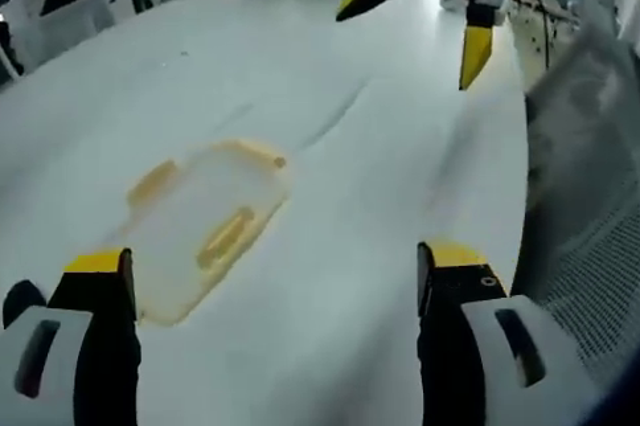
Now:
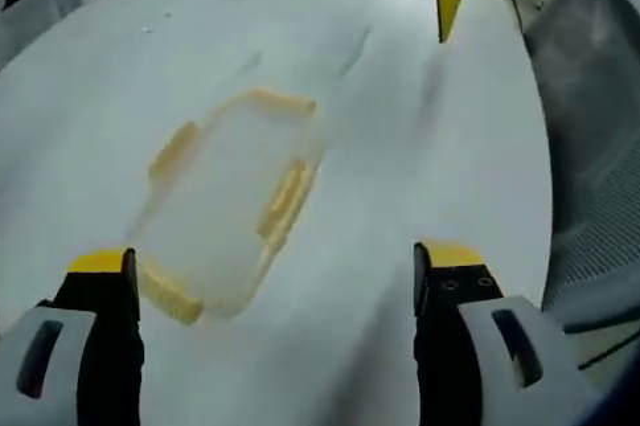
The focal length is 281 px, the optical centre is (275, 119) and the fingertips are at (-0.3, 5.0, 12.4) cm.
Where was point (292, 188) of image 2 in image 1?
[234, 234]
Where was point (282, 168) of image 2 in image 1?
[231, 215]
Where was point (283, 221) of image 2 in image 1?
[223, 259]
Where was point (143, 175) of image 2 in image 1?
[124, 198]
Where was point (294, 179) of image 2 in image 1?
[236, 226]
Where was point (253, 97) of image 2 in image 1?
[231, 147]
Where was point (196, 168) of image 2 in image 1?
[169, 201]
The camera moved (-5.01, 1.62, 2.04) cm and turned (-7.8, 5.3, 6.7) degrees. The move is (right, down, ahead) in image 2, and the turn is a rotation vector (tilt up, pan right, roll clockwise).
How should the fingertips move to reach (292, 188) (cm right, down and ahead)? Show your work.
Match in image 1: (234, 234)
Lens distortion: small
Corrected for the turn = (234, 234) rotated by (7.8, -5.3, -6.7) degrees = (221, 198)
Shift in x = 221 - 292 = -71 px
Pixels from centre = 221 - 275 = -54 px
Depth = (focal length * move right - pixels from centre * move ahead) / shift = (281 * (-5.01) - (-54) * 2.04) / (-71) = (-1407.81 - (-110.16)) / (-71) = -1297.65 / (-71) = 18.3 cm
Right of the camera = (x - centre x) * depth / focal length = (292 - 275) * 18.3 / 281 = 1.1 cm
Down from the camera = (y - centre y) * depth / focal length = (188 - 119) * 18.3 / 281 = 4.5 cm
From the fingertips = (right, down, depth) - fingertips = (1.1, 4.5, 18.3) - (-0.3, 5.0, 12.4) = (1.4, -0.5, 5.9) cm
Is that point where the fingertips would close? no
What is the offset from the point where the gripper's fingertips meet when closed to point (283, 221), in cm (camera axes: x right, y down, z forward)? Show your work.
Match in image 1: (223, 259)
Lens distortion: too large to triangulate
Estimated depth ≈ 17.3 cm
Right of the camera ≈ 0.5 cm
Down from the camera ≈ 6.6 cm
From the fingertips = (right, down, depth) - fingertips = (0.5, 6.6, 17.3) - (-0.3, 5.0, 12.4) = (0.8, 1.6, 4.9) cm
Is that point where the fingertips would close? no
